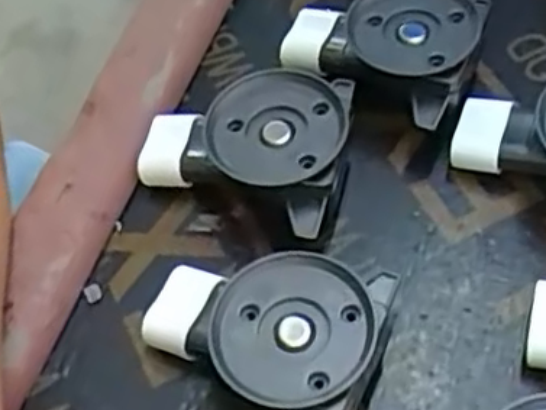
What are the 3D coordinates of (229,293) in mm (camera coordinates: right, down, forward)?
(-11, 23, 223)

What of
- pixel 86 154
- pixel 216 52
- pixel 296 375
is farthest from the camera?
pixel 216 52

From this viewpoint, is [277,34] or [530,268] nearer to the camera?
[530,268]

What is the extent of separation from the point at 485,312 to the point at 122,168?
0.12 m

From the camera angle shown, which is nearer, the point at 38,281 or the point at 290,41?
the point at 38,281

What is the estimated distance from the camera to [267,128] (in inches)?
9.94

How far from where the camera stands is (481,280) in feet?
0.81

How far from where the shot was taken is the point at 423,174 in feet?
0.89

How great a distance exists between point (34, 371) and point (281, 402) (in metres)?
0.08

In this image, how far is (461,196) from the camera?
26.4 centimetres

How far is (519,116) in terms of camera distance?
262mm

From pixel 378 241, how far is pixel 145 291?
72 millimetres

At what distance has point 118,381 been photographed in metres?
0.24

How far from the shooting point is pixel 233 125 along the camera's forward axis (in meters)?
0.25

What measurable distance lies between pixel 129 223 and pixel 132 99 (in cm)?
4.6

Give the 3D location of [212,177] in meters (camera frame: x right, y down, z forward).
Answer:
(-0.019, -0.009, 0.264)

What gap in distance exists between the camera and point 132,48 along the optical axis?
299mm

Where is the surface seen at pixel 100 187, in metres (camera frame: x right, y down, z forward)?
(-0.054, -0.006, 0.270)

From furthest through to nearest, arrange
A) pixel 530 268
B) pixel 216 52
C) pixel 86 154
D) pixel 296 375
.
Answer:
1. pixel 216 52
2. pixel 86 154
3. pixel 530 268
4. pixel 296 375

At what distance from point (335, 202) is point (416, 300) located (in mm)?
39

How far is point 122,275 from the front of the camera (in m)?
0.26

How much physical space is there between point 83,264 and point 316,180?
0.251 feet
